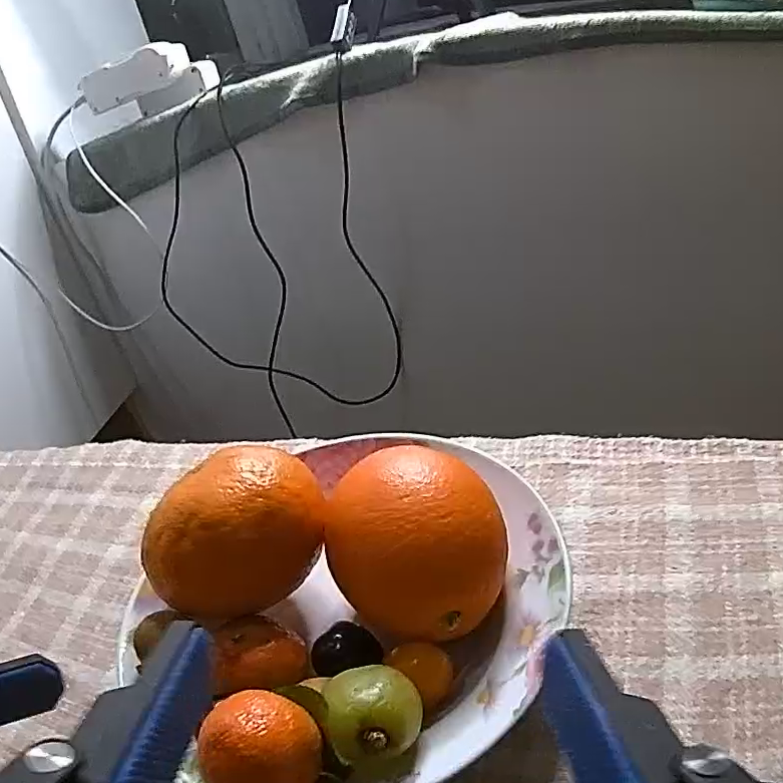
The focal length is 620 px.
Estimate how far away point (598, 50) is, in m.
0.375
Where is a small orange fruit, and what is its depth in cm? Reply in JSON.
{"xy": [258, 743], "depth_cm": 15.3}
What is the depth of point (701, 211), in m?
0.436
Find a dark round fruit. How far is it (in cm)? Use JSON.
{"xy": [342, 648], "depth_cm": 21.3}
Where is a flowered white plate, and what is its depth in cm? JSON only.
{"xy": [497, 661], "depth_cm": 19.8}
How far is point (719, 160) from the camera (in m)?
0.401
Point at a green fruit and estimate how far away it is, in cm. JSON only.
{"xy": [375, 706], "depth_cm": 16.7}
